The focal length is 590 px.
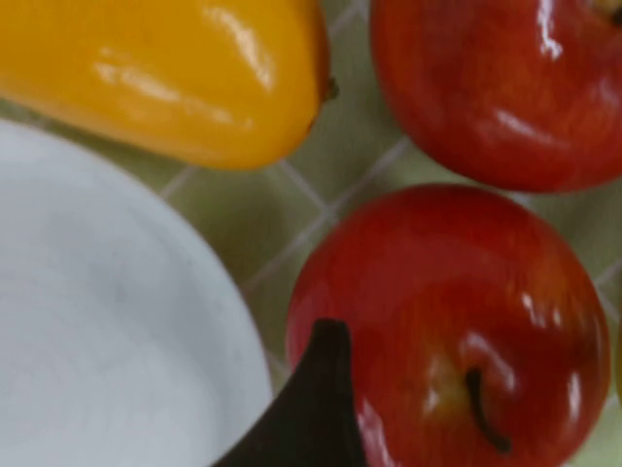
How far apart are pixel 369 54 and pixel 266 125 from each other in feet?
0.172

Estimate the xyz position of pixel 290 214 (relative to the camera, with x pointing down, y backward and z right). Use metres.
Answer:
(-0.009, -0.189, -0.006)

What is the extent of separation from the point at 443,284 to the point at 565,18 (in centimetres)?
5.7

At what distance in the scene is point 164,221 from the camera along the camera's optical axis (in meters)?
0.182

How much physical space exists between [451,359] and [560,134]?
0.051 m

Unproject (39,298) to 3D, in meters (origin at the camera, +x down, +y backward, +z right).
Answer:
(0.018, -0.191, -0.087)

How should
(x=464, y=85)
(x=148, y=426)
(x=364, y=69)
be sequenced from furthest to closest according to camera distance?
1. (x=148, y=426)
2. (x=364, y=69)
3. (x=464, y=85)

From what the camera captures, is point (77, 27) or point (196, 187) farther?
point (196, 187)

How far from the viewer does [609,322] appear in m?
0.198

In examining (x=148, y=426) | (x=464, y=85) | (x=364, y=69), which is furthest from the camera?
(x=148, y=426)

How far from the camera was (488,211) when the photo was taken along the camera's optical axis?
13.6 centimetres

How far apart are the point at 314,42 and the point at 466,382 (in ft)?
0.283

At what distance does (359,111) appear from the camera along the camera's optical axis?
0.595ft

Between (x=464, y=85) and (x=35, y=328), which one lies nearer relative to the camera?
(x=464, y=85)

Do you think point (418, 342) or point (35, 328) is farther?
point (35, 328)

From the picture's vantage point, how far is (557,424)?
12.7 centimetres

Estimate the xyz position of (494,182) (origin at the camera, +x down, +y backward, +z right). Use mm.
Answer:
(-14, -138, 44)

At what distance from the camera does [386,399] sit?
125 mm

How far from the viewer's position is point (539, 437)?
0.417ft

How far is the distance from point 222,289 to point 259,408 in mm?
42

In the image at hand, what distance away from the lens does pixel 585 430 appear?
0.132 m

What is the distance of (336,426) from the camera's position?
0.243 ft

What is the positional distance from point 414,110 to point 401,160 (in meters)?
0.051
